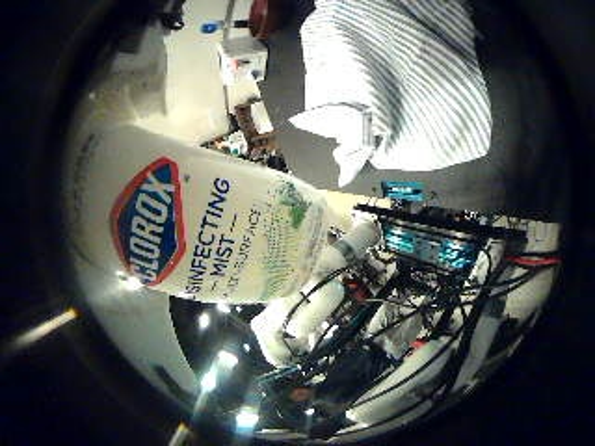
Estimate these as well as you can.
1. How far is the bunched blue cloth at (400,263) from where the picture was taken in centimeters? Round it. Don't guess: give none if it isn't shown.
none
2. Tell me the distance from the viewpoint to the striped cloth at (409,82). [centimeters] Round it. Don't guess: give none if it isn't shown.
14
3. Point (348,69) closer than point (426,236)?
Yes.
